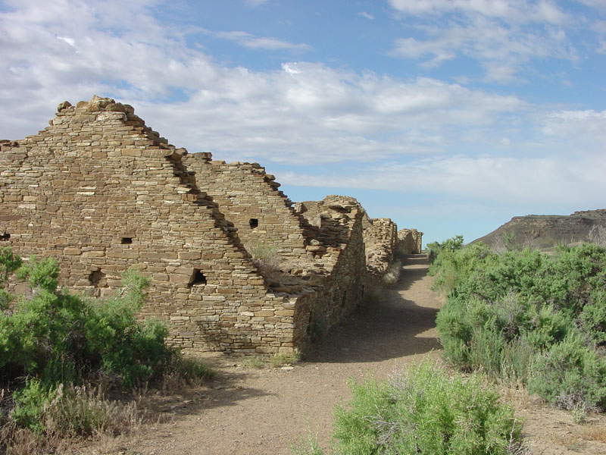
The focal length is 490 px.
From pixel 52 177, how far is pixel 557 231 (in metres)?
39.4

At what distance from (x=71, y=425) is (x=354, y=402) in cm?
302

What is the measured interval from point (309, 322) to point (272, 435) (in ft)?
14.4

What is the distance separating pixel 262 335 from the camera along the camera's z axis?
8594 mm

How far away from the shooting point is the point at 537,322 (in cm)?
823

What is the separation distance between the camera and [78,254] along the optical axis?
9.28 m

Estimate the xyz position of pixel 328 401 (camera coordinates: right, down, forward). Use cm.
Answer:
(35, 240, 680)

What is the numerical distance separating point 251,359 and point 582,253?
713cm

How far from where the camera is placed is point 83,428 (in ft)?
16.9

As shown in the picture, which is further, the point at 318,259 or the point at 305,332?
the point at 318,259

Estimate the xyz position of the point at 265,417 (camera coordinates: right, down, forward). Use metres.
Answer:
(-0.46, 2.34, 6.05)

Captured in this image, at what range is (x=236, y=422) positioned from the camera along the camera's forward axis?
5.86 m

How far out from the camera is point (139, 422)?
18.0 feet

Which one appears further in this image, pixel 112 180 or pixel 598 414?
pixel 112 180

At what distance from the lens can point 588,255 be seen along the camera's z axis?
10.3 m

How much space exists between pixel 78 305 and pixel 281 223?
6.64 metres

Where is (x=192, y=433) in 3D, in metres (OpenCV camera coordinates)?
(-1.22, 2.28, 5.45)

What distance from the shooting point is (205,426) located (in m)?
5.67

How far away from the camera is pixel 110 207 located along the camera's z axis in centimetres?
916

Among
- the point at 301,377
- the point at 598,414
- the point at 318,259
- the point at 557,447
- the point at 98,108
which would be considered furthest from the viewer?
the point at 318,259

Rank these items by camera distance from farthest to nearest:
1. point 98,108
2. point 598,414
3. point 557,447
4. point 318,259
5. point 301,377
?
point 318,259
point 98,108
point 301,377
point 598,414
point 557,447

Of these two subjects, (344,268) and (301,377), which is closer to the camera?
(301,377)

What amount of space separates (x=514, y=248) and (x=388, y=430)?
16987 mm
